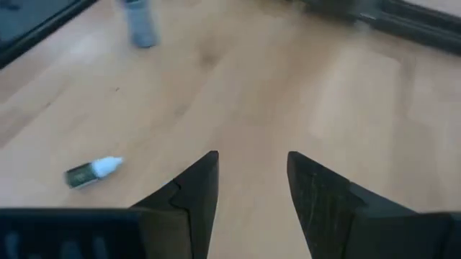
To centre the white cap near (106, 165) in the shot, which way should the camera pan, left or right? left
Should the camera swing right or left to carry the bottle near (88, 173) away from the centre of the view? right
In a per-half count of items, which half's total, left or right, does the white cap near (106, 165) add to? left
